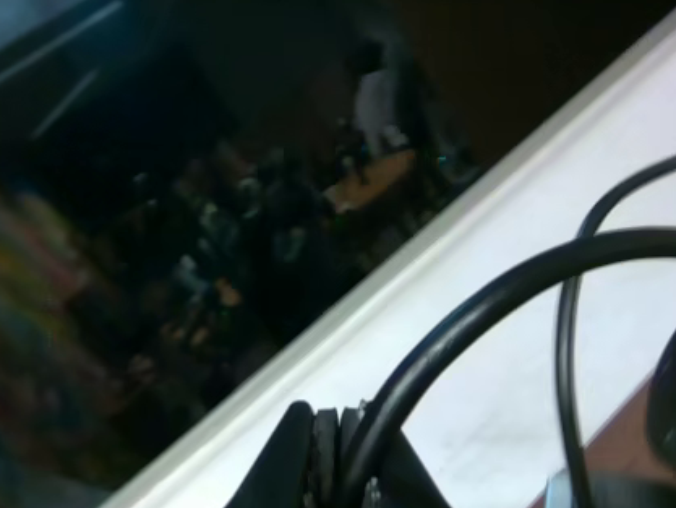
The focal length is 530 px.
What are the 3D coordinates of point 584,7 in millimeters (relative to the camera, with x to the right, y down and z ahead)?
(654, -655, 1375)

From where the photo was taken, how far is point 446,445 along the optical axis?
0.660m

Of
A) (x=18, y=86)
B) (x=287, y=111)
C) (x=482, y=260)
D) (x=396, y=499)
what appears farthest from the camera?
(x=287, y=111)

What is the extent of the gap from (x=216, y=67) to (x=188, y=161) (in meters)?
0.277

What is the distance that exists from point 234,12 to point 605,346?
4.202 feet

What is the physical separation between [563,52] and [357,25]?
0.588 metres

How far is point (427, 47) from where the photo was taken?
154.8 cm

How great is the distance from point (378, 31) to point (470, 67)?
0.967 ft

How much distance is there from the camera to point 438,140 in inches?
66.10

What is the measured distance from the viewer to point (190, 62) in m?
1.457

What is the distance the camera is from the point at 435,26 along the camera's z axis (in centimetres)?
151.6

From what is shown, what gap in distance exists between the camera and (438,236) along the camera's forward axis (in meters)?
0.640

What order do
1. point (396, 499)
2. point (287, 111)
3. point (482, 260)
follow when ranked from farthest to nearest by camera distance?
point (287, 111), point (482, 260), point (396, 499)

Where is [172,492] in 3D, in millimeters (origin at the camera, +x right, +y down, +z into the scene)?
(-175, 251, 559)

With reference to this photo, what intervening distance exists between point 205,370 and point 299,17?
1.075 meters

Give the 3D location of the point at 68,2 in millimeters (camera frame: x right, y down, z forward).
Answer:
(-673, -628, 1295)

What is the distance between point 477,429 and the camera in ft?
2.208

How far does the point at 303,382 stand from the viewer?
23.29 inches

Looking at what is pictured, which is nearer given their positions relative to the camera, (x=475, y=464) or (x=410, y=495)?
(x=410, y=495)

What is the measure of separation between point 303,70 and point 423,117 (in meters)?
0.402

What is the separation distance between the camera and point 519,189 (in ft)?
2.181

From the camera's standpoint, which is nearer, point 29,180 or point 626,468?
point 626,468

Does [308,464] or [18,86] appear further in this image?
[18,86]
